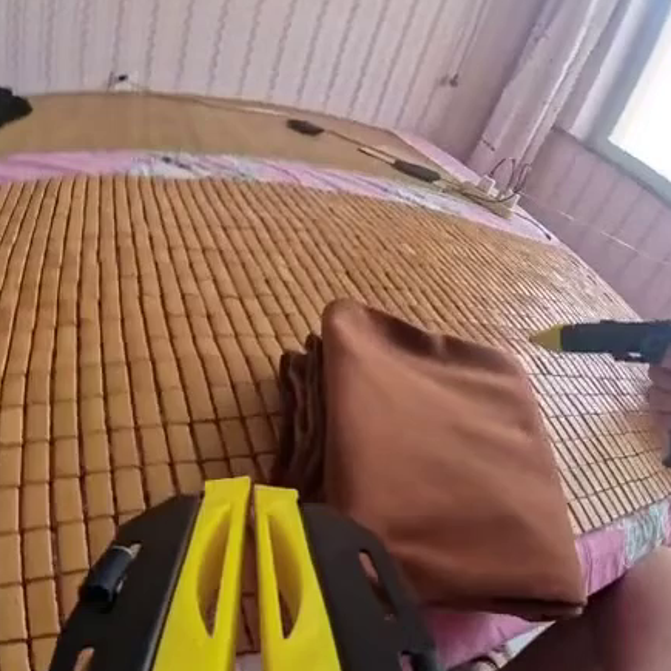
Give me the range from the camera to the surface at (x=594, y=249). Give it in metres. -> 1.809
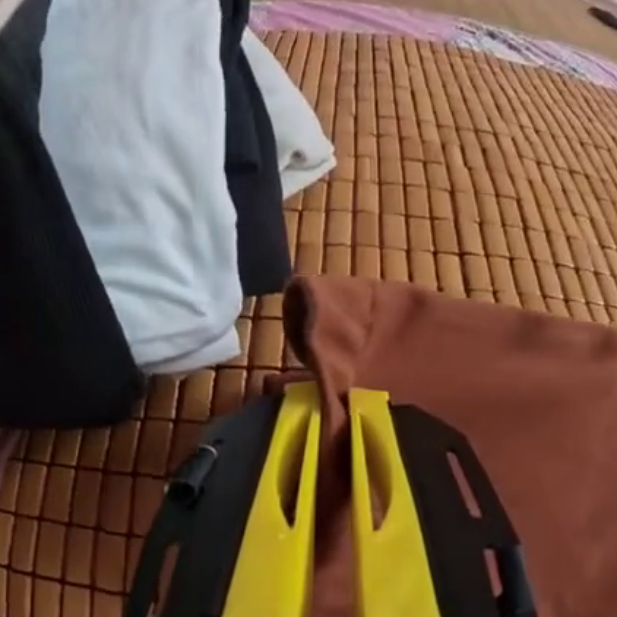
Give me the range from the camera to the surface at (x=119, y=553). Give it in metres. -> 0.214
